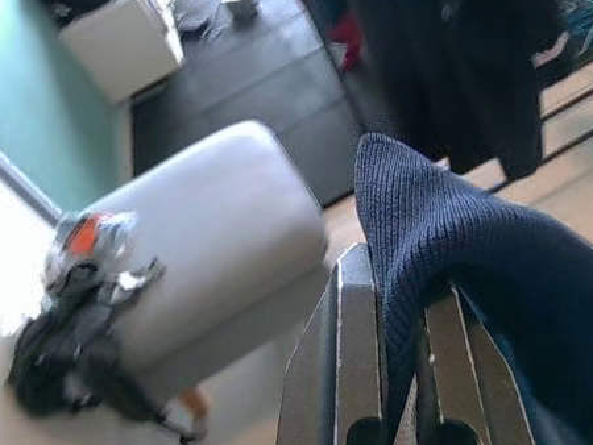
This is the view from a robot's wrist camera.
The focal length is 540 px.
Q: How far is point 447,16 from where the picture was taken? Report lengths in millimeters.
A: around 767 mm
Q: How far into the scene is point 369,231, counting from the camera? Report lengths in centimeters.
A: around 9.0 cm
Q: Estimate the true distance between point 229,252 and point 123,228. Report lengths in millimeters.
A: around 256 mm
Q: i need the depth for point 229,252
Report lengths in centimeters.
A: around 90.1 cm
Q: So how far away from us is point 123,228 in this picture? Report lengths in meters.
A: around 1.037 m
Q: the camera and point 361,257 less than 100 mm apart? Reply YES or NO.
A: YES
